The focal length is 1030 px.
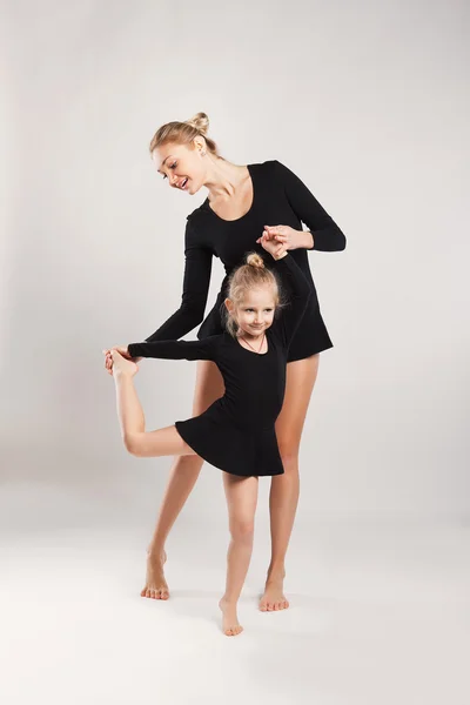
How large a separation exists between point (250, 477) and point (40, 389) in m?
2.16

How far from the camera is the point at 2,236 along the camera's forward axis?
4.97 metres

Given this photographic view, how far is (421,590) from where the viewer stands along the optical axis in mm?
3533

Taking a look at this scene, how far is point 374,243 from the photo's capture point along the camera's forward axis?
5.09m

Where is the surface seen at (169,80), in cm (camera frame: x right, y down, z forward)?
(-31, -130, 493)

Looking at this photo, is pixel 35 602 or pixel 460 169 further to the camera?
pixel 460 169

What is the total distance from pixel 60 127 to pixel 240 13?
3.36 feet

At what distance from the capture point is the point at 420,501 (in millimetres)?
4520

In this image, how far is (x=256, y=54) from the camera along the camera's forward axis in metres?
4.96

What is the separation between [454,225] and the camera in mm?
5168

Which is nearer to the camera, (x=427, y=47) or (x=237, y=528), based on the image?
(x=237, y=528)

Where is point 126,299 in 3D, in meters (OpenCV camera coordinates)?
(-0.52, -0.26, 4.96)

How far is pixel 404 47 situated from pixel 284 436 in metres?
2.45

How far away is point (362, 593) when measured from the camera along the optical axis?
11.5ft

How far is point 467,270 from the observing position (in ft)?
17.1

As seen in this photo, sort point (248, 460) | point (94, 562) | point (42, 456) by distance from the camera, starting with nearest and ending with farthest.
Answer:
point (248, 460) < point (94, 562) < point (42, 456)

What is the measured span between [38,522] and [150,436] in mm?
1343

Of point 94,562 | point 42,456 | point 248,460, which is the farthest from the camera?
point 42,456

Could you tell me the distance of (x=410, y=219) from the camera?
5.11 meters

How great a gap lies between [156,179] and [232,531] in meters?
2.25

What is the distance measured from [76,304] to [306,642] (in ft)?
7.82

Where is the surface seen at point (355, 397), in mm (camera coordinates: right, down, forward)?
(592, 222, 5082)

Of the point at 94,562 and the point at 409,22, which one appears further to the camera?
the point at 409,22
